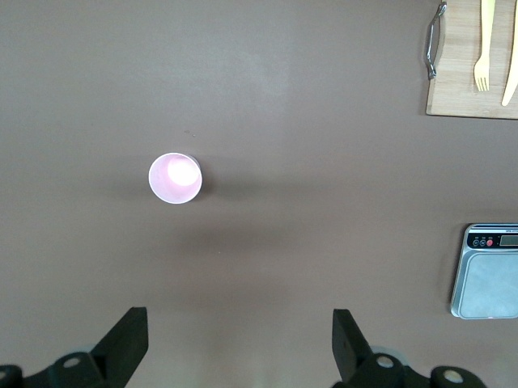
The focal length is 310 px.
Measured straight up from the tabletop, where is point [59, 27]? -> 0.0 centimetres
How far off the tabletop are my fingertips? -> 39.6 centimetres
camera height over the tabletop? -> 54.0 centimetres
